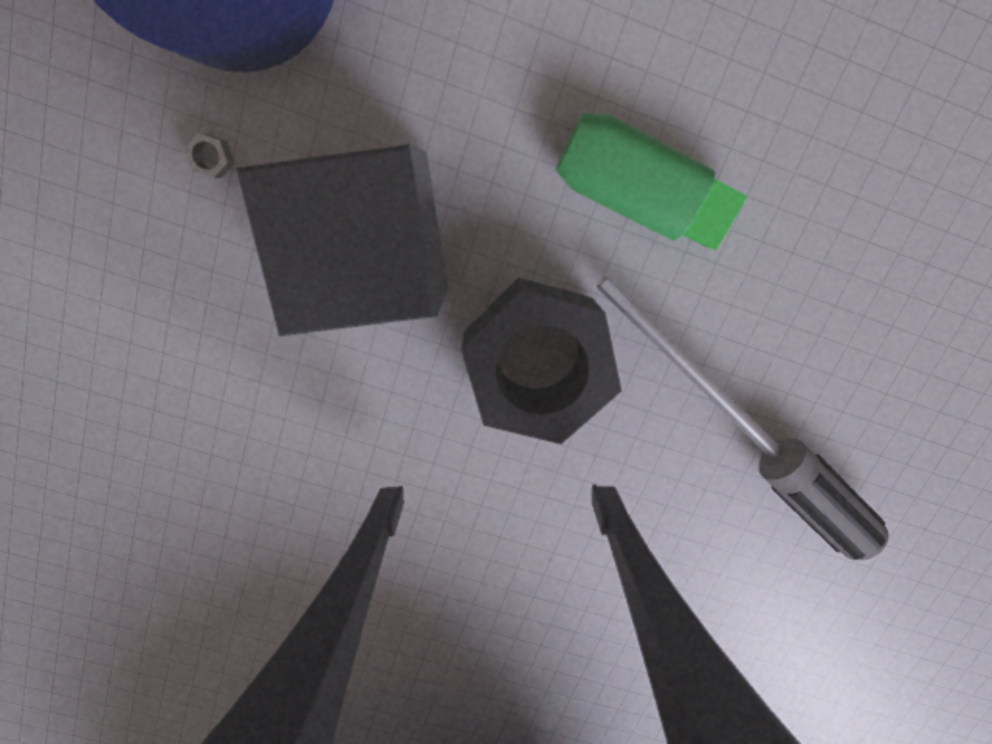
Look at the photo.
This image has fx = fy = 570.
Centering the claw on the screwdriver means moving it 8.3 cm right and 0.8 cm up.
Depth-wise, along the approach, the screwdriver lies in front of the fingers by 0.5 cm.
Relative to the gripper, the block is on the left.
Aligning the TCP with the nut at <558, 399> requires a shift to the right.
